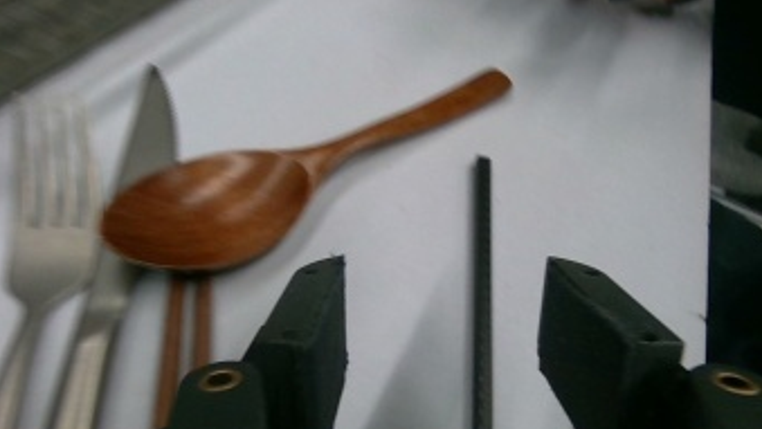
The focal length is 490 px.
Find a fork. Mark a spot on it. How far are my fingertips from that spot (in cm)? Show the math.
Where the fingertips would meet: pixel (444, 297), depth ≈ 11.4 cm
Fork: pixel (57, 171), depth ≈ 16.4 cm
Forward = object depth - fingertip depth = 16.4 - 11.4 = 5.0 cm
Right of the fingertips ≈ -12.6 cm
Down from the fingertips ≈ -3.9 cm
Total distance = sqrt(forward^2 + right^2 + down^2) = sqrt(5.0^2 + (-12.6)^2 + (-3.9)^2) = 14.1 cm
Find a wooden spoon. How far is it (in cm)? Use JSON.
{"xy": [212, 210], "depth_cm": 14.6}
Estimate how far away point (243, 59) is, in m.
0.21
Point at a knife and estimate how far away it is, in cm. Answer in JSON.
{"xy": [151, 140], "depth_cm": 17.7}
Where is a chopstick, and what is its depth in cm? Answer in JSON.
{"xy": [171, 347], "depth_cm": 13.4}
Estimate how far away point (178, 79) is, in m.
0.20
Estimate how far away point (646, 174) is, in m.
0.22
